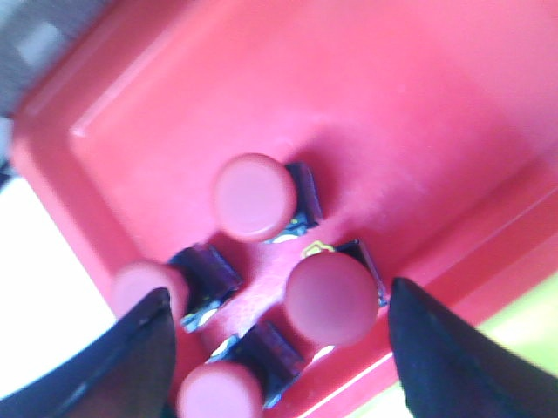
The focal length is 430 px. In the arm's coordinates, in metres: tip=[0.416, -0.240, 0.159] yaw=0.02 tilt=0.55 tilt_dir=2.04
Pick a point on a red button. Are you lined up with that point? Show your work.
Red button: pixel (255, 193)
Going straight down, the gripper lands at: (323, 296)
Offset right in the picture ~ -0.026 m
Offset up in the picture ~ 0.042 m
Picture right, in the arm's axes = (cos(yaw), sin(yaw)) = (cos(0.02), sin(0.02)) = (1.000, 0.020)
Picture up, in the arm's axes = (-sin(yaw), cos(yaw)) = (-0.020, 1.000)
Move = offset right * picture right + offset up * picture up = -0.026 * (1.000, 0.020) + 0.042 * (-0.020, 1.000) = (-0.027, 0.041) m
New position = tip + move = (0.416, -0.240) + (-0.027, 0.041) = (0.389, -0.199) m
Distance to move = sqrt((-0.027)**2 + 0.041**2) = 0.049 m
Lined up (within 0.02 m)? 0.049 >= 0.02, so no
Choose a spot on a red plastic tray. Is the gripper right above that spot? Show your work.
Red plastic tray: pixel (417, 108)
Going straight down, the gripper lands at: (323, 296)
Offset right in the picture ~ 0.043 m
Offset up in the picture ~ 0.094 m
Picture right, in the arm's axes = (cos(yaw), sin(yaw)) = (cos(0.02), sin(0.02)) = (1.000, 0.020)
Picture up, in the arm's axes = (-sin(yaw), cos(yaw)) = (-0.020, 1.000)
Move = offset right * picture right + offset up * picture up = 0.043 * (1.000, 0.020) + 0.094 * (-0.020, 1.000) = (0.041, 0.095) m
New position = tip + move = (0.416, -0.240) + (0.041, 0.095) = (0.457, -0.145) m
Distance to move = sqrt(0.041**2 + 0.095**2) = 0.103 m
Lined up (within 0.02 m)? 0.103 >= 0.02, so no
